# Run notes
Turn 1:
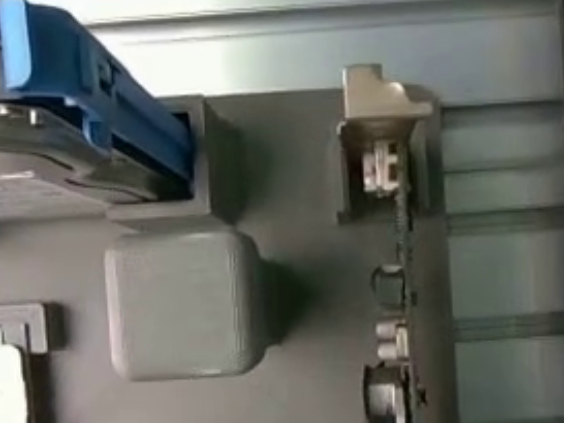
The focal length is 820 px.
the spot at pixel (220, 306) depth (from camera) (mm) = 159
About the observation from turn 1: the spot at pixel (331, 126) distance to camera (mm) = 302
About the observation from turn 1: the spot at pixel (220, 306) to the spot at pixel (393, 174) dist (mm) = 81
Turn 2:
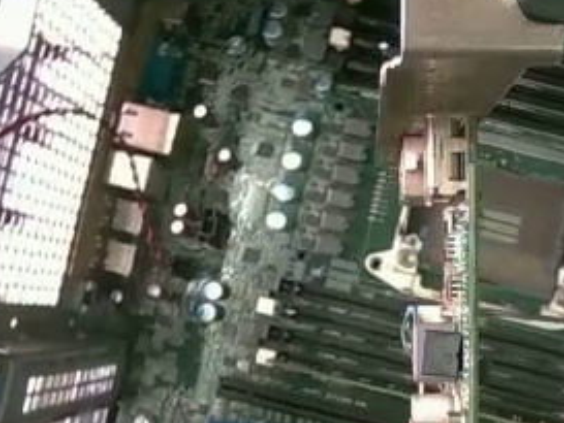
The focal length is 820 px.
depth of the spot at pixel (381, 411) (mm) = 341
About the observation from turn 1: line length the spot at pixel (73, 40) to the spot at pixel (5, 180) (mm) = 61
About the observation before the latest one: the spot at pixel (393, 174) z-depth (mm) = 222
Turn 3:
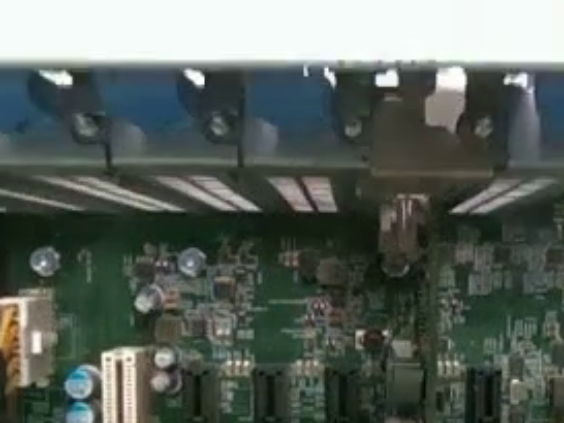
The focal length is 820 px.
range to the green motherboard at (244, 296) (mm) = 238
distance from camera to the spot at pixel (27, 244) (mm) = 244
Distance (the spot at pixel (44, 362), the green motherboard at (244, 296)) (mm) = 58
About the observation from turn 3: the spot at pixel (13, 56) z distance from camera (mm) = 91
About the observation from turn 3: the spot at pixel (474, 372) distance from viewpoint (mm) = 224
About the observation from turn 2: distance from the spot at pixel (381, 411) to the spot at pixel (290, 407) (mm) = 39
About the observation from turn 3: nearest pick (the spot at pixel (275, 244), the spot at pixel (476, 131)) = spot at pixel (476, 131)
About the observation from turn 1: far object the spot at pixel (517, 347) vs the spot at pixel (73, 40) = spot at pixel (517, 347)
